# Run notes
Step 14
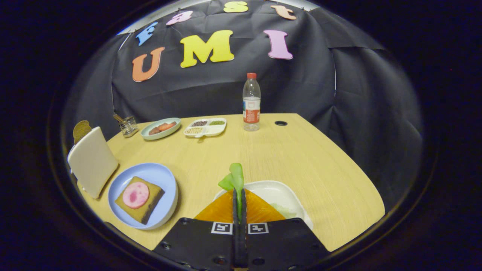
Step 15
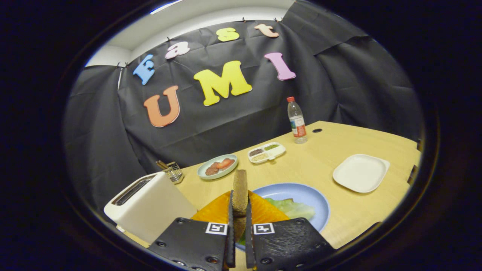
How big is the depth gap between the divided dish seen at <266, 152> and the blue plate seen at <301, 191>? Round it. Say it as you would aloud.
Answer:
Thirty-one centimetres.
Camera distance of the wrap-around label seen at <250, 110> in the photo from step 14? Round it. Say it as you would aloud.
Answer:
Forty-two centimetres.
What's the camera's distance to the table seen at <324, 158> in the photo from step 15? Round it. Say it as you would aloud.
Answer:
Thirty-four centimetres.
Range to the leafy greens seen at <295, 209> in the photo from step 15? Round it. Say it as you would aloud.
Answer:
Sixteen centimetres.
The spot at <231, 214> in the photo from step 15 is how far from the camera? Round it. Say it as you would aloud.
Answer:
Nine centimetres.
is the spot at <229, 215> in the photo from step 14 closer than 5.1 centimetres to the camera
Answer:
No.
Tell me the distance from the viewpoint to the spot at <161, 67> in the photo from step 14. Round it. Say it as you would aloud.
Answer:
Fifty-four centimetres.
